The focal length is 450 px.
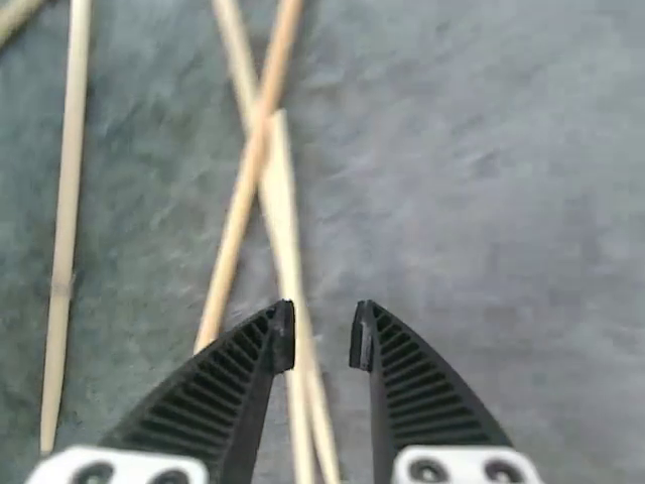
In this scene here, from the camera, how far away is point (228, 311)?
0.158 m

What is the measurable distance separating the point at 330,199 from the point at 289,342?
0.059m

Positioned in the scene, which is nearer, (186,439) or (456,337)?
(186,439)

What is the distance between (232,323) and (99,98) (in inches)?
3.48

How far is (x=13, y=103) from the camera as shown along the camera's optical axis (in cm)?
15.2

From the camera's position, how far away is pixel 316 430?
0.161 m

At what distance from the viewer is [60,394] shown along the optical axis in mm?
154

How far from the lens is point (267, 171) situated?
0.518 ft

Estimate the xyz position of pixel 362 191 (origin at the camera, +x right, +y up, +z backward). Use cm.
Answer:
(1.0, 1.8, -16.2)

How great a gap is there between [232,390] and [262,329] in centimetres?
2.7

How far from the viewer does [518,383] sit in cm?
16.9

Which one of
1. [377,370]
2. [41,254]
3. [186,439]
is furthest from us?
[41,254]

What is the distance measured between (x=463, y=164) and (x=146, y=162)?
0.365 ft

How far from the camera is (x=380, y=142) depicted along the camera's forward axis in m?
0.163

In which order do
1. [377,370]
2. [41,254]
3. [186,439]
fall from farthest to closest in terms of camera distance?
[41,254] > [377,370] > [186,439]

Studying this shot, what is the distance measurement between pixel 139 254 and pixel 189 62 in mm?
68

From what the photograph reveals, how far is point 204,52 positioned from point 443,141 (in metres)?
0.090

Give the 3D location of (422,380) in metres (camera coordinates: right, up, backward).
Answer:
(0.019, -0.030, -0.099)

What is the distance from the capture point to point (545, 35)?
0.553 feet

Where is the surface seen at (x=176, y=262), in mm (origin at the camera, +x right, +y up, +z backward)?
(-54, -7, -157)

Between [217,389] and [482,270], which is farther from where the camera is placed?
[482,270]

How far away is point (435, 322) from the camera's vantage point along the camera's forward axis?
165 millimetres
